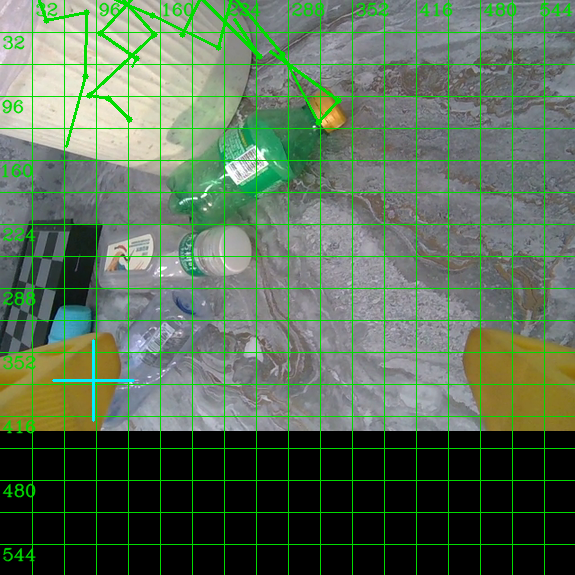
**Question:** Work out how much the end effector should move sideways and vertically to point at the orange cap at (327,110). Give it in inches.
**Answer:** right by 1.1 inches; up by 1.3 inches

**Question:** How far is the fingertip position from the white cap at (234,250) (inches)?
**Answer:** approximately 7.6 inches

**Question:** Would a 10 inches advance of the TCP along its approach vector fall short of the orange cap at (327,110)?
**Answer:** nope

